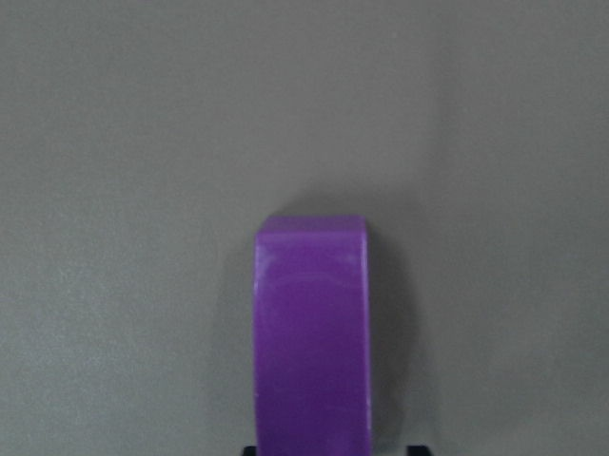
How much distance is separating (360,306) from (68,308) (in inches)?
4.27

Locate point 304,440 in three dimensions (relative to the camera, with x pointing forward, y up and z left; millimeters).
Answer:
(121, -57, 0)

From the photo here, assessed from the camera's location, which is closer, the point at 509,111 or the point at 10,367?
the point at 509,111

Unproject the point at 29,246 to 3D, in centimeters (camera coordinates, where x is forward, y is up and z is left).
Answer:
(15.4, -0.6, 9.6)

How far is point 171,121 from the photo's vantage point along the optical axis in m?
0.14

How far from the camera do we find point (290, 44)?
0.426 ft

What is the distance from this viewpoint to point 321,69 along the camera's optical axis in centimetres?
13.1

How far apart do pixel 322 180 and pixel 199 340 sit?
72 millimetres

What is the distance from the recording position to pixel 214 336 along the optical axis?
0.517 feet

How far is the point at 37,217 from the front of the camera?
0.15 meters

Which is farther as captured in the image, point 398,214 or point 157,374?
point 157,374

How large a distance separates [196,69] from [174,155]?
0.089ft

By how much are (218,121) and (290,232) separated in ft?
0.14

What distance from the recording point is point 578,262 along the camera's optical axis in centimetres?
13.9

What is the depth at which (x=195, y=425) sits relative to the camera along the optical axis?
168mm

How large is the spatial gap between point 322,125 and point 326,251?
0.132ft

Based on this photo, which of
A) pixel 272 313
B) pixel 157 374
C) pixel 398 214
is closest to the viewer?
pixel 272 313

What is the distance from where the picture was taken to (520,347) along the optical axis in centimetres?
14.8

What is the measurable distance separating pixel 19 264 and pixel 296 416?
11.2 cm

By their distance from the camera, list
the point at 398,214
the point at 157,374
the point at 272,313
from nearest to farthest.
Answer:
the point at 272,313 < the point at 398,214 < the point at 157,374

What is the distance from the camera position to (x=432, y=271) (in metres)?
0.14

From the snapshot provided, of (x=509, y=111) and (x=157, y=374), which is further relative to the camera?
(x=157, y=374)

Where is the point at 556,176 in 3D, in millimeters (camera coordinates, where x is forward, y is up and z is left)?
(133, 16, -76)
